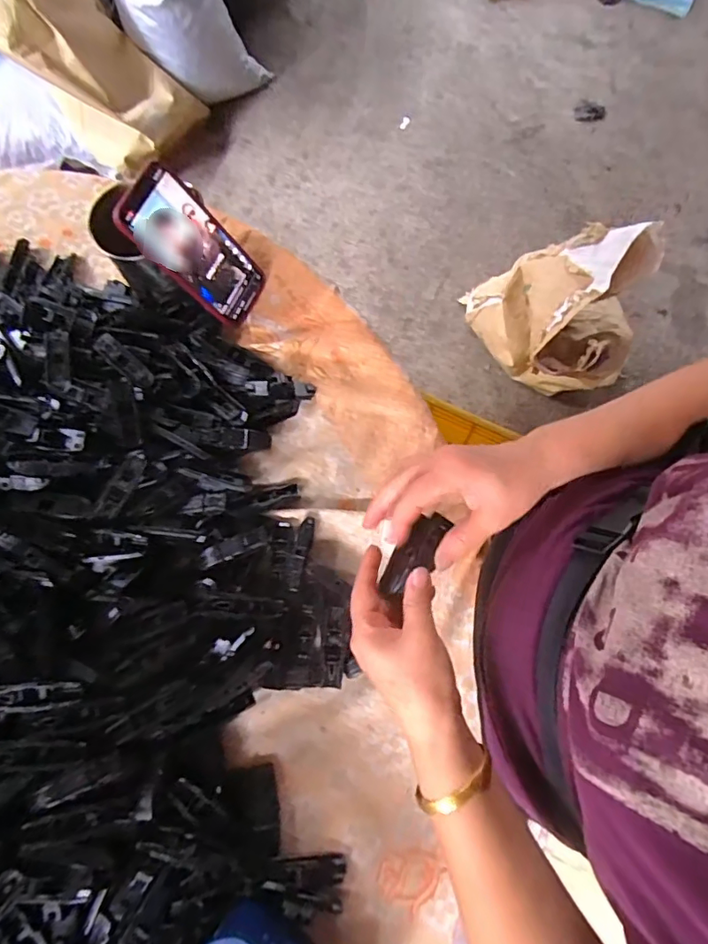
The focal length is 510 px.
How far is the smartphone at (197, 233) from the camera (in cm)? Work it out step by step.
Edge pixels: (131, 184), (253, 307)
Actual size parallel to the image plane ≈ 17.6 cm
Apparent size = sqrt((253 - 131)^2 + (307 - 184)^2) = 173 px
Distance = focal length * actual size / apparent size = 510 * 17.6 / 173 = 51.9 cm
